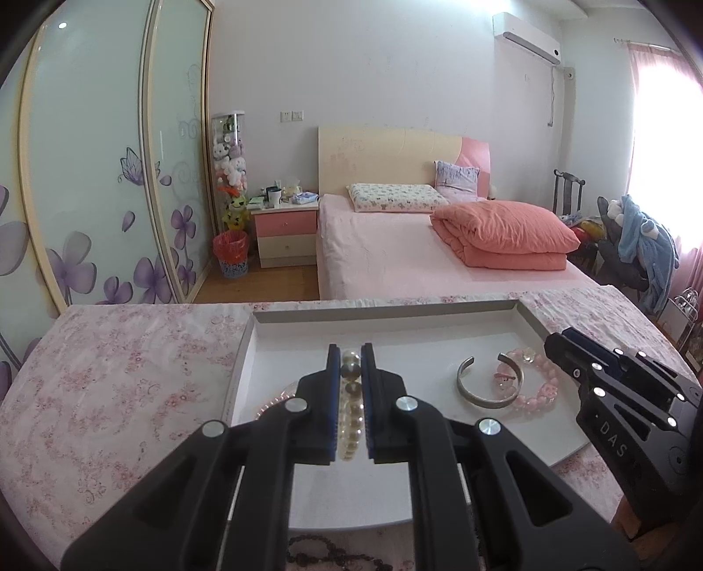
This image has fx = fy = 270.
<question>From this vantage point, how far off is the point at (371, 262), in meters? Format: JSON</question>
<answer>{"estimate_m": 1.12}</answer>
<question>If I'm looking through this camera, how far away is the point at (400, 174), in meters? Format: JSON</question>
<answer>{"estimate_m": 1.99}</answer>
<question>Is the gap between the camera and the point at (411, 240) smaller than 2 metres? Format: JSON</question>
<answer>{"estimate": true}</answer>
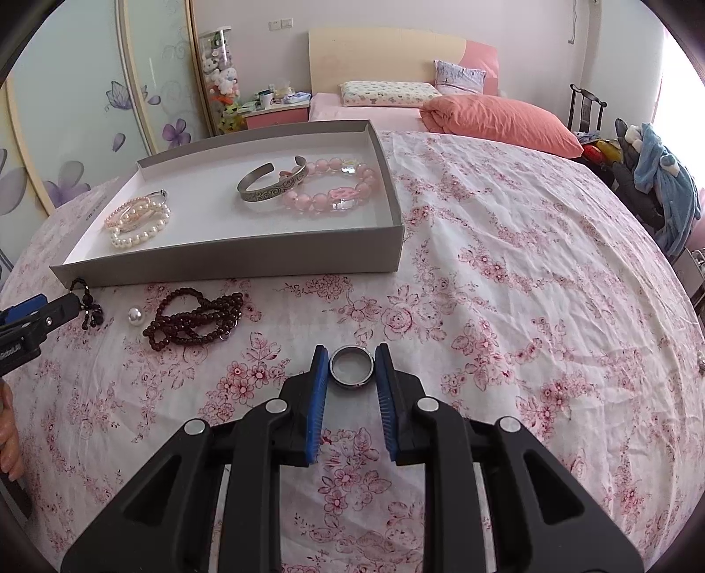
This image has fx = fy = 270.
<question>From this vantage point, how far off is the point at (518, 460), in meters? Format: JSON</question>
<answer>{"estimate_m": 0.05}</answer>
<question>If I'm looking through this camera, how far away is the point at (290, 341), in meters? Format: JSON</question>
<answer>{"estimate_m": 0.14}</answer>
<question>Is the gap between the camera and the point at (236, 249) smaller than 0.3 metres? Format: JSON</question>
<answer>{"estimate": true}</answer>
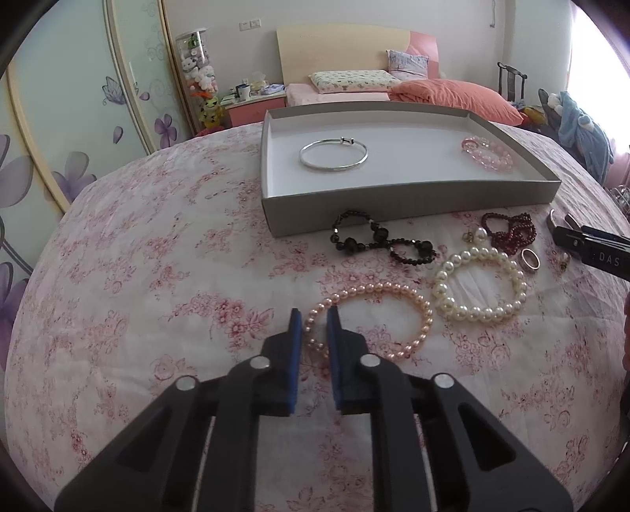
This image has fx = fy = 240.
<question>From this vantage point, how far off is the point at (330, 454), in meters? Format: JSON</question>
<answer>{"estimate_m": 0.08}</answer>
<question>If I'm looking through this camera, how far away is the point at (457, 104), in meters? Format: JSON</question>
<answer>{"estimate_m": 0.85}</answer>
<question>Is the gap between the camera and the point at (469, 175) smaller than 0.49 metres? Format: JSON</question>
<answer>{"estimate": true}</answer>
